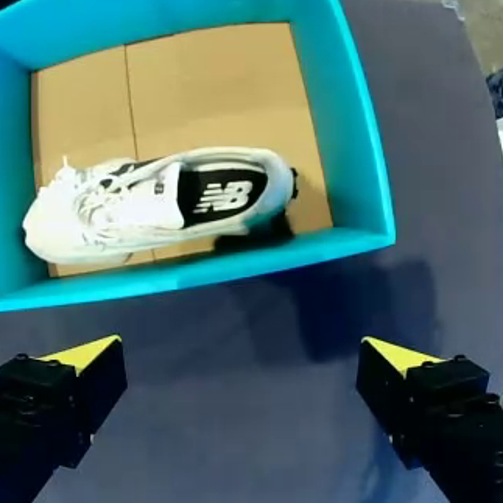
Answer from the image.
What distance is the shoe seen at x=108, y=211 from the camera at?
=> I'd say 27.1 centimetres.
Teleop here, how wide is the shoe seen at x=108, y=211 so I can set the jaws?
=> Roughly 7.0 centimetres.
